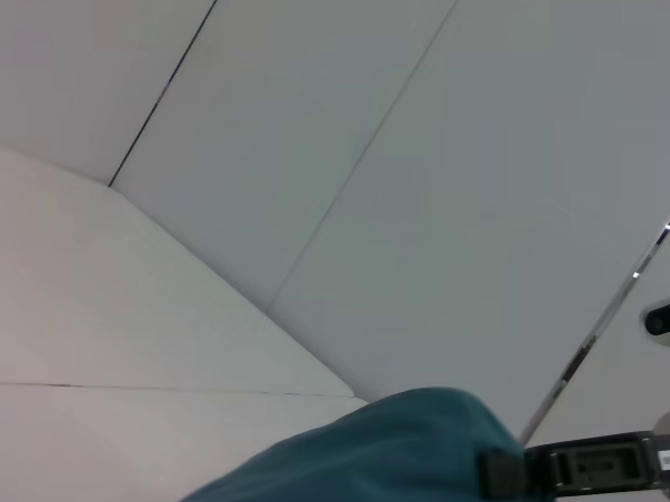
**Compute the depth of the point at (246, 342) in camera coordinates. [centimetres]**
78.4 centimetres.

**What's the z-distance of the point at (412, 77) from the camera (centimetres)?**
93.5 centimetres.

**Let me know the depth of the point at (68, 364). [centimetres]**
49.3 centimetres.

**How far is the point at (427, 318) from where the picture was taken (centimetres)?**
86.2 centimetres.

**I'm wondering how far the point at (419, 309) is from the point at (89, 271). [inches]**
15.8 inches.

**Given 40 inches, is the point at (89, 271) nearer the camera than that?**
Yes.

